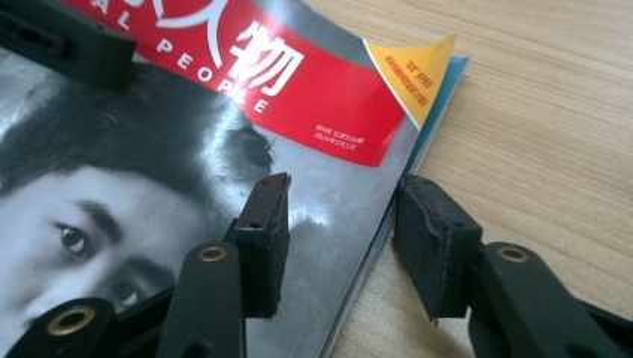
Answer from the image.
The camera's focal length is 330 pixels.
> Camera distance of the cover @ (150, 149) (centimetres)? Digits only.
12.6
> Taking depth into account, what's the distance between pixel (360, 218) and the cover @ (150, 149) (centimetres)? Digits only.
8.6
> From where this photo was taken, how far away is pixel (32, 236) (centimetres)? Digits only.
10.9
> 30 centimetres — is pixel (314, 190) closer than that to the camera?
yes
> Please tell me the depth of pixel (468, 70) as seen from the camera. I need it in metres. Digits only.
0.146
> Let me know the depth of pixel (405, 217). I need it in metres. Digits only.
0.089
